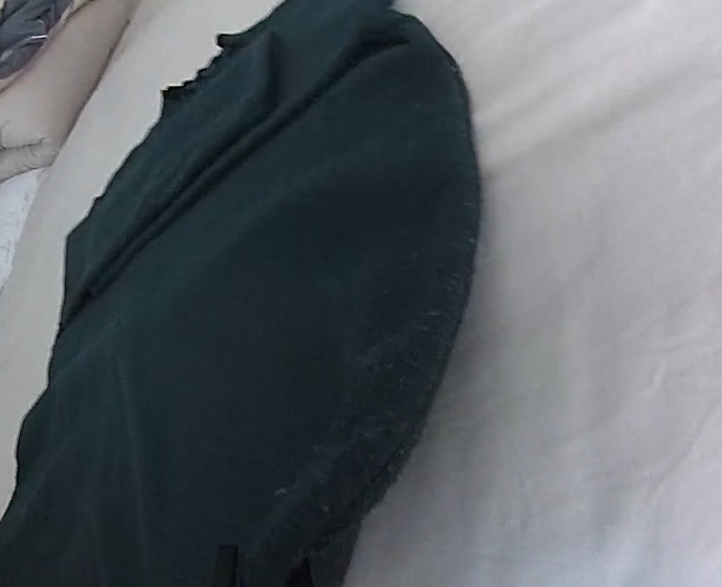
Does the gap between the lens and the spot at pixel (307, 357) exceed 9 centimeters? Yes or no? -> yes
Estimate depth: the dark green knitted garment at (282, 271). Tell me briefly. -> 25.2 centimeters from the camera.
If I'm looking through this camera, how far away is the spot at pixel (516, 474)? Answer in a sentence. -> It's roughly 14.9 centimeters from the lens.
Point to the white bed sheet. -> (691, 253)
